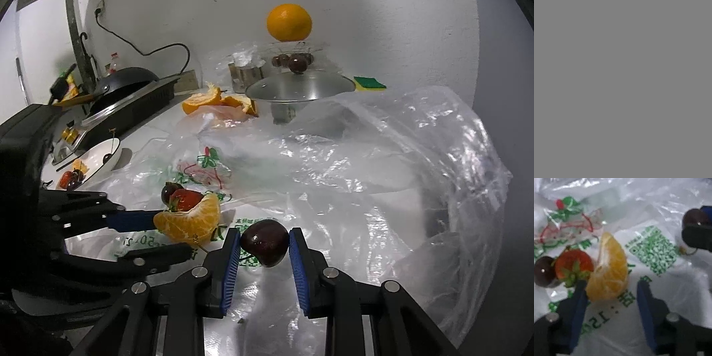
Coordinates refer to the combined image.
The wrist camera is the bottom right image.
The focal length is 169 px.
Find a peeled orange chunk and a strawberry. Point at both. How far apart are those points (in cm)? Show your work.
Peeled orange chunk: pixel (609, 271), depth ≈ 12.6 cm
Strawberry: pixel (574, 265), depth ≈ 12.9 cm
Gap across the image ≈ 2.8 cm
Depth gap = 12.9 − 12.6 = 0.3 cm
Total distance = √(gap across the image² + depth gap²) = √(2.8² + 0.3²) = 2.8 cm
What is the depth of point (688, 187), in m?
0.154
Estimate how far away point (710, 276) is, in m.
0.141
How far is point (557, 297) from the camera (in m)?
0.138
